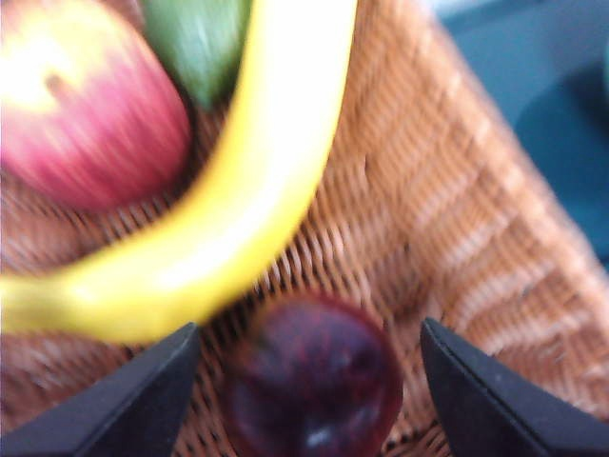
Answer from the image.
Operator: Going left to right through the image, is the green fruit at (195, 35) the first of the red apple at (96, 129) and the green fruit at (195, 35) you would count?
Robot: no
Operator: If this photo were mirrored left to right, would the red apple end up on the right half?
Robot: yes
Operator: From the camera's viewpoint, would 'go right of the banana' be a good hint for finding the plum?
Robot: yes
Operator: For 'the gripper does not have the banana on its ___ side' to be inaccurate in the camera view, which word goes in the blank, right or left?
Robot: left
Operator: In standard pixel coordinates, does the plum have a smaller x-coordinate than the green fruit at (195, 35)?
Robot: no
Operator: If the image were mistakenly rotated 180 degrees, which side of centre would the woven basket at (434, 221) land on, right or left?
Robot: left
